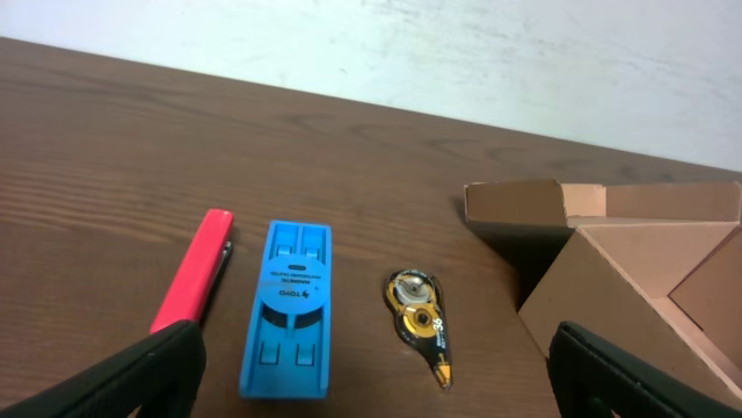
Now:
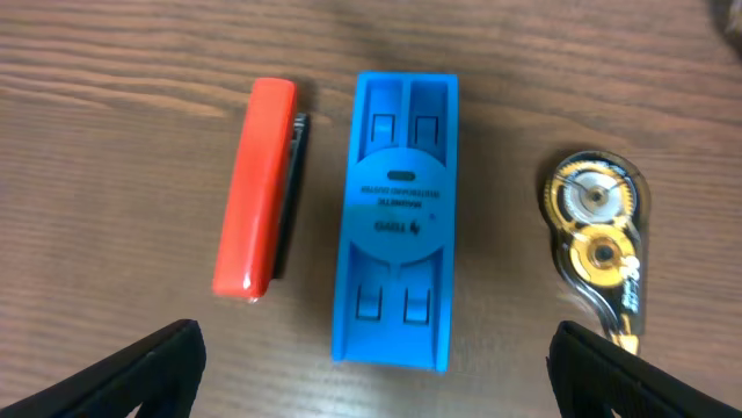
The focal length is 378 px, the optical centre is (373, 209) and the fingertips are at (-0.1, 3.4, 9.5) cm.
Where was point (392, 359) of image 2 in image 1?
[285, 392]
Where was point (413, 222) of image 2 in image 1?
[304, 291]
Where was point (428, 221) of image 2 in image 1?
[314, 291]
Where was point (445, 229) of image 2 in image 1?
[325, 295]
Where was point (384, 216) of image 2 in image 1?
[286, 288]
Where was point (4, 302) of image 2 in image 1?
out of view
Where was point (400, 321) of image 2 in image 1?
[293, 364]
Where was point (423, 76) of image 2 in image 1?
[311, 224]
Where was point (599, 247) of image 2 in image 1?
[420, 315]
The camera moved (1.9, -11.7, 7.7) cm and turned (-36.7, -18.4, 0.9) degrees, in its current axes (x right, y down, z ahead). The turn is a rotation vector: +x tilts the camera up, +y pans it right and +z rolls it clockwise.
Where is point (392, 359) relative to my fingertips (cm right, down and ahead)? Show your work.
Same point in image 1: (285, 392)
Lens distortion: small
Without the rotation = (285, 392) rotated by (36.7, 18.4, -0.9) degrees = (415, 134)
Shift in y = 134 - 359 = -225 px
Pixels from centre = 134 - 209 = -75 px
Depth = (focal length * move down - pixels from centre * move ahead) / shift = (378 * (-11.7) - (-75) * 7.7) / (-225) = (-4422.6 - (-577.5)) / (-225) = -3845.1 / (-225) = 17.1 cm
Right of the camera = (x - centre x) * depth / focal length = (392 - 373) * 17.1 / 378 = 0.9 cm
Down from the camera = (y - centre y) * depth / focal length = (359 - 209) * 17.1 / 378 = 6.8 cm
Offset = (right, down, depth) - fingertips = (0.9, 6.8, 17.1) - (-0.1, 3.4, 9.5) = (1.0, 3.4, 7.6) cm
Between the fingers? no
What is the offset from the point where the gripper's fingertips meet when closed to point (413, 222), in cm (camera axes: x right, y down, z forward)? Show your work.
Same point in image 1: (304, 291)
Lens distortion: small
Without the rotation = (304, 291) rotated by (36.7, 18.4, -0.9) degrees = (430, 35)
Shift in y = 35 - 222 = -187 px
Pixels from centre = 35 - 209 = -174 px
Depth = (focal length * move down - pixels from centre * move ahead) / shift = (378 * (-11.7) - (-174) * 7.7) / (-187) = (-4422.6 - (-1339.8)) / (-187) = -3082.8 / (-187) = 16.5 cm
Right of the camera = (x - centre x) * depth / focal length = (413 - 373) * 16.5 / 378 = 1.7 cm
Down from the camera = (y - centre y) * depth / focal length = (222 - 209) * 16.5 / 378 = 0.6 cm
Offset = (right, down, depth) - fingertips = (1.7, 0.6, 16.5) - (-0.1, 3.4, 9.5) = (1.8, -2.8, 7.0) cm
Between the fingers? no
